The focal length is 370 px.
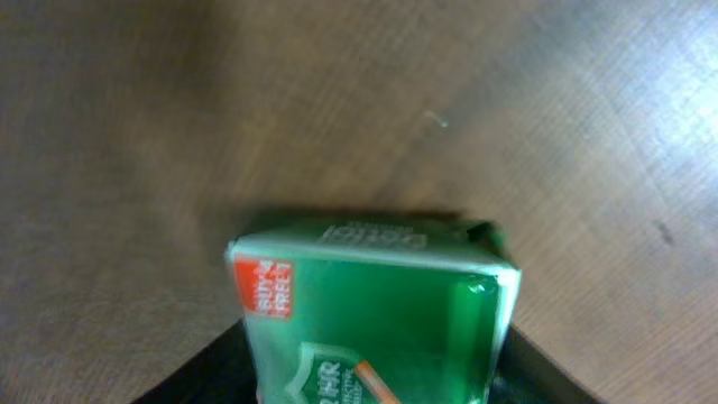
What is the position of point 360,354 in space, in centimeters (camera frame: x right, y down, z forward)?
(0.1, 3.1, 7.4)

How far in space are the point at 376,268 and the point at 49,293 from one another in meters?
0.112

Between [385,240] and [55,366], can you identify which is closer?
[385,240]

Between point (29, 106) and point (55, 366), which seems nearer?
point (29, 106)

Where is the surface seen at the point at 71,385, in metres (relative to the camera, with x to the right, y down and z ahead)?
(-0.100, 0.065, 0.127)

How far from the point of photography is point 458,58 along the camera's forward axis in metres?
0.078

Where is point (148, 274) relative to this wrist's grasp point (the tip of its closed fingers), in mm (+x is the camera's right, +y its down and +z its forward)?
(-61, -13, 12)

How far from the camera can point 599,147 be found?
8.0 cm

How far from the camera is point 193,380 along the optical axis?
0.206ft

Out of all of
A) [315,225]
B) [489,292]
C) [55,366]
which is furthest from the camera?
[55,366]

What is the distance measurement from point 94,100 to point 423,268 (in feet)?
0.298

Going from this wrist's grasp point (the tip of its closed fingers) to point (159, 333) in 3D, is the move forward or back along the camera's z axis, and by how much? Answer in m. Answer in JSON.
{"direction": "forward", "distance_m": 0.019}

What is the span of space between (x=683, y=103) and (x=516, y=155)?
1.33 inches

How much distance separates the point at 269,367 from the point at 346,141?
5.3 centimetres

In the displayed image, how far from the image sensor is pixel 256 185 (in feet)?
0.306

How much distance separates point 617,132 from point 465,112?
33 mm

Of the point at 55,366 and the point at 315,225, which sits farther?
the point at 55,366

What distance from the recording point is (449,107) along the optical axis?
0.267 ft

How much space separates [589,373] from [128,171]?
0.446ft

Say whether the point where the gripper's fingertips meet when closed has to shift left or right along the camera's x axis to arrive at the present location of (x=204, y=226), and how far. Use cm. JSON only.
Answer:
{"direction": "left", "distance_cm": 4.1}

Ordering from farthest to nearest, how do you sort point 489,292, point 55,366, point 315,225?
point 55,366
point 315,225
point 489,292

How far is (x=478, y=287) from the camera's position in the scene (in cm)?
6.7

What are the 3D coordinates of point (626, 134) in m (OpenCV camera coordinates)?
(0.059, -0.014, 0.078)

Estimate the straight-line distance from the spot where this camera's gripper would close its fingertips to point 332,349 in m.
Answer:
0.022

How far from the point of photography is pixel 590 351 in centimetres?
9.6

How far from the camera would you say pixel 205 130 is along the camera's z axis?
0.297 feet

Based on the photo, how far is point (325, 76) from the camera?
3.25 inches
